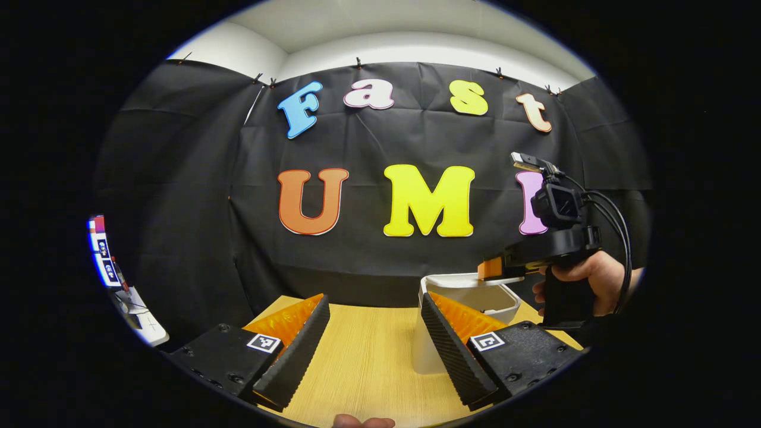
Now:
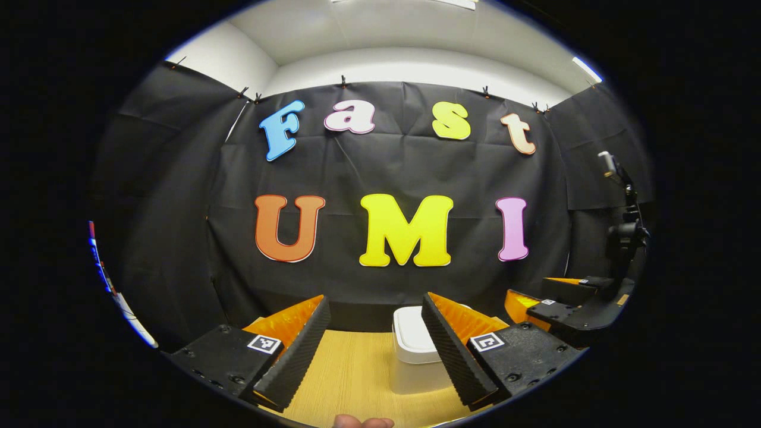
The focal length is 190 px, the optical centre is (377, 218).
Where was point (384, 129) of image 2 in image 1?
[404, 104]
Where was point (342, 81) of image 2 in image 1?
[357, 62]
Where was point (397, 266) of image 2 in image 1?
[421, 236]
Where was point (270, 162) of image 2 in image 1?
[291, 140]
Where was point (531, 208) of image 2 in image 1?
[550, 183]
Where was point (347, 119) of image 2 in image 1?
[366, 96]
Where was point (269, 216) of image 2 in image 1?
[293, 190]
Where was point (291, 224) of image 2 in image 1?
[315, 197]
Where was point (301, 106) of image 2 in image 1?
[318, 86]
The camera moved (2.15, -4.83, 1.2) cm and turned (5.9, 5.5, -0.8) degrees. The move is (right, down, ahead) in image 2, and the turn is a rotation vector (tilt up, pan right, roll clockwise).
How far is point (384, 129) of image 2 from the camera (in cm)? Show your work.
Same point in image 1: (404, 104)
Lens distortion: too large to triangulate
Estimated depth ≈ 70.1 cm
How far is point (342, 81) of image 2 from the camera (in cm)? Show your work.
Same point in image 1: (357, 62)
Lens distortion: too large to triangulate
Estimated depth ≈ 72.3 cm
